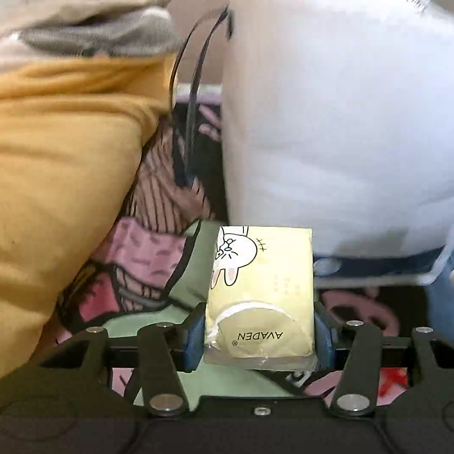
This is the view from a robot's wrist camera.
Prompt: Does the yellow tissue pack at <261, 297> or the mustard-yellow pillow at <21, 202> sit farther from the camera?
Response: the mustard-yellow pillow

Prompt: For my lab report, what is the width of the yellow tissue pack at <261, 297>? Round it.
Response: 4 centimetres

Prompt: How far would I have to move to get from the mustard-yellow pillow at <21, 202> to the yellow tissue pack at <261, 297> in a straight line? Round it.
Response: 24 centimetres

